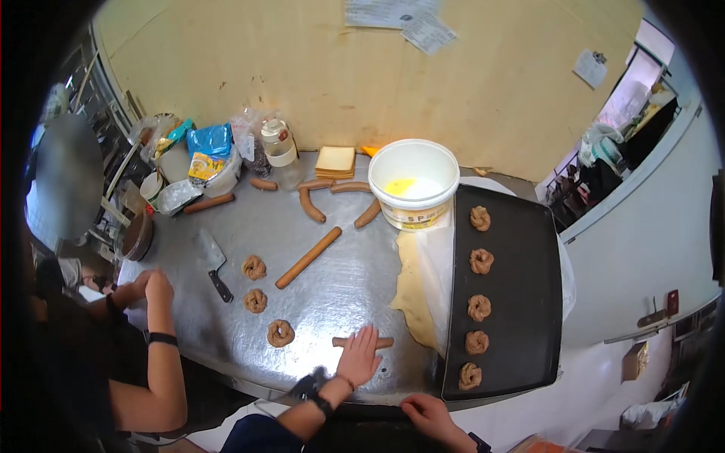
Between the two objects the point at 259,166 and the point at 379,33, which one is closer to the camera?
the point at 379,33

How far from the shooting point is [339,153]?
77.4 centimetres

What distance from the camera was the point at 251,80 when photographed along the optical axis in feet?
1.719

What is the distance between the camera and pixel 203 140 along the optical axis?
63.5 cm

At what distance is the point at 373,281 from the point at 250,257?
360 mm

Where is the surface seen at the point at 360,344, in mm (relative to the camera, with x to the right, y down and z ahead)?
(-35, 284, 518)

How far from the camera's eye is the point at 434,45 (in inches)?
17.20

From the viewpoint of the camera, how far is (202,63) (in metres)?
0.434

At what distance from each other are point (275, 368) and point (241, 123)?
0.744m

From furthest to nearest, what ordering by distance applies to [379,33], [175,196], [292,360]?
1. [175,196]
2. [292,360]
3. [379,33]

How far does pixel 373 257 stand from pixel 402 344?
10.01 inches

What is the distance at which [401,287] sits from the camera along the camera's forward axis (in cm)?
60.7

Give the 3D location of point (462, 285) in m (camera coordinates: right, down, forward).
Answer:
(0.226, 0.147, 0.557)

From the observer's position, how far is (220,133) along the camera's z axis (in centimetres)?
66.1

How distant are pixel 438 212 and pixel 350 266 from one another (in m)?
0.277

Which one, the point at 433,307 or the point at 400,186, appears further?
the point at 400,186

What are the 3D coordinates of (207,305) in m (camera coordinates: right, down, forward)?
(-0.513, 0.237, 0.546)

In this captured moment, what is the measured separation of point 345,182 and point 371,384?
0.613m

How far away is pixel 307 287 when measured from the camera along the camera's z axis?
602mm

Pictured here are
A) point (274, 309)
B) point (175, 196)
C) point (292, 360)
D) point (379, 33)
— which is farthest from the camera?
point (175, 196)

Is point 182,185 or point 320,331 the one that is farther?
point 182,185

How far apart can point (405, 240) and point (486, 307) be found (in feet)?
0.965

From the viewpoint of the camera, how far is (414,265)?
607 millimetres
